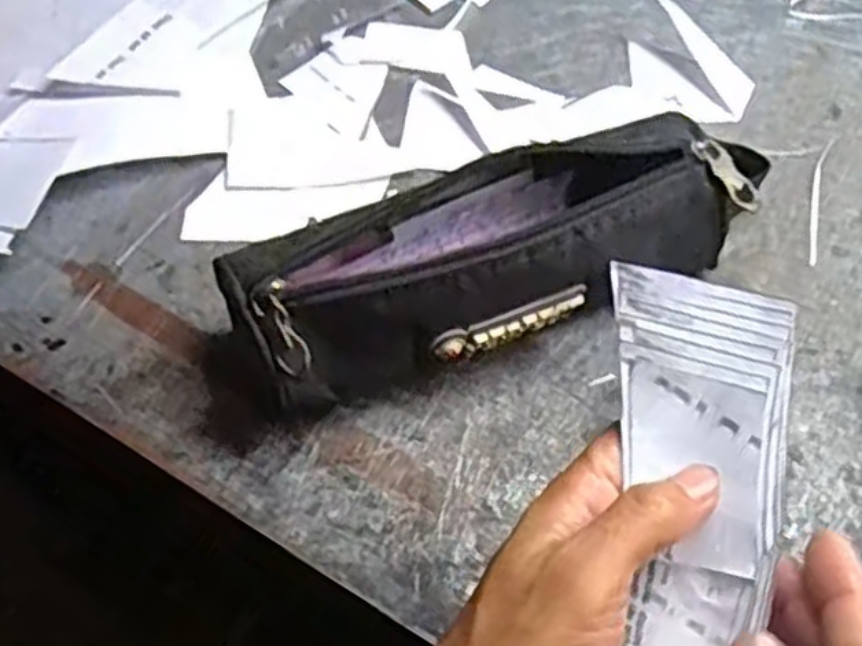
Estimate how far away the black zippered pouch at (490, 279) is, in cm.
40.1
